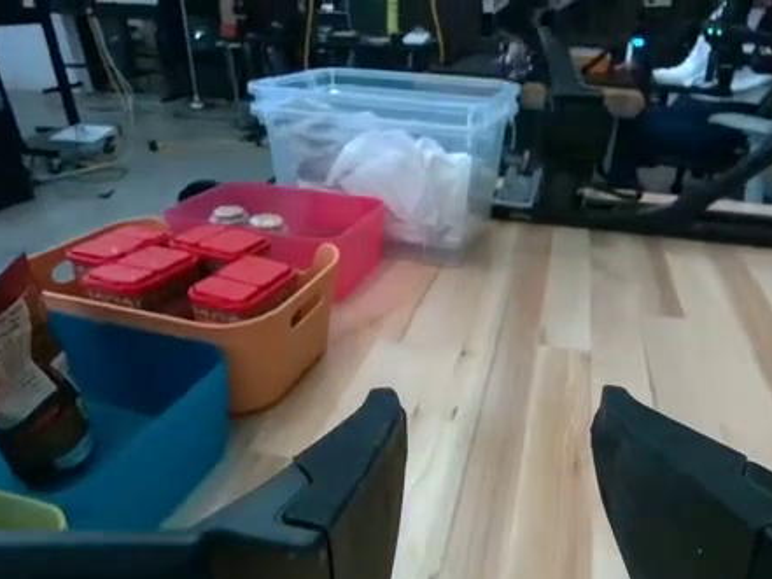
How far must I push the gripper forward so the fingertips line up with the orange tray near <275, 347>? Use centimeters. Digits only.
25.3

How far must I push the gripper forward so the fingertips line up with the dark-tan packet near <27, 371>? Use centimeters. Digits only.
17.8

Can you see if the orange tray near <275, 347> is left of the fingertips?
yes

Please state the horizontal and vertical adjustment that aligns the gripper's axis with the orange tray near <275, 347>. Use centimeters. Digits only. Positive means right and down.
[-12.3, 9.0]

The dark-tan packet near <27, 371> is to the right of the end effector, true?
no

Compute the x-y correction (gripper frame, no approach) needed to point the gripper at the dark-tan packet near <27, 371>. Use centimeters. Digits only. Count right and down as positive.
[-23.6, 7.4]

